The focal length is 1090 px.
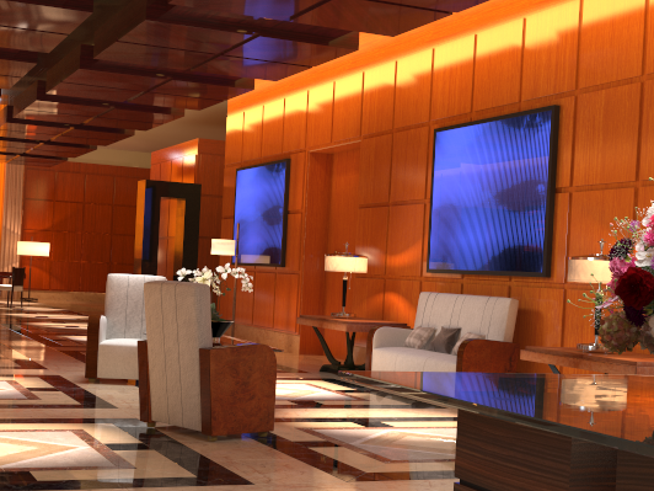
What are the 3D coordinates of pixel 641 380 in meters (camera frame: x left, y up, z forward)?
(-1.08, -0.47, 3.78)

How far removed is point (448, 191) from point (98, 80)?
4.94m

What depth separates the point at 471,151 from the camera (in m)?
10.4

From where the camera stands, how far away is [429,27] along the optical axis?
37.7 ft

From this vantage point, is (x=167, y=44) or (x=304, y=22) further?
(x=167, y=44)

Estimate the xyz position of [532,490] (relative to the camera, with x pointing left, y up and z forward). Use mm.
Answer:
(-520, -618, 2751)

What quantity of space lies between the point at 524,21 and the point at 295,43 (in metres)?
2.20

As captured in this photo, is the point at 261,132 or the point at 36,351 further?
the point at 261,132

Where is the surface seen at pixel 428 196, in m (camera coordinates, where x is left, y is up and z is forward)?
(-1.04, 0.50, 11.24)

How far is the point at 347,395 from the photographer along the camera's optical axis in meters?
9.59

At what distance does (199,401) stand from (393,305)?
539 cm

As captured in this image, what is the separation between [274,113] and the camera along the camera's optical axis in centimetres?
1527

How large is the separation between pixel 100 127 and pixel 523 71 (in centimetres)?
1027

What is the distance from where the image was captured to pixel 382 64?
12397 millimetres

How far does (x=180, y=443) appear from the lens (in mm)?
6454

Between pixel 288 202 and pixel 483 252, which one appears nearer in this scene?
pixel 483 252

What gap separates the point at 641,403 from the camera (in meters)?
3.03

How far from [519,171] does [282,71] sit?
3.55 metres

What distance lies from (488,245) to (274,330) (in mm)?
5409

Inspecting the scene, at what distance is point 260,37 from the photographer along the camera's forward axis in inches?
412

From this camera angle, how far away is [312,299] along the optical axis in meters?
14.2

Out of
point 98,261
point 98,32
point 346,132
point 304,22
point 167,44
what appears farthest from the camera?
point 98,261

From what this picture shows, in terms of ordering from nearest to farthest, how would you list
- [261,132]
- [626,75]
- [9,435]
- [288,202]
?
1. [9,435]
2. [626,75]
3. [288,202]
4. [261,132]
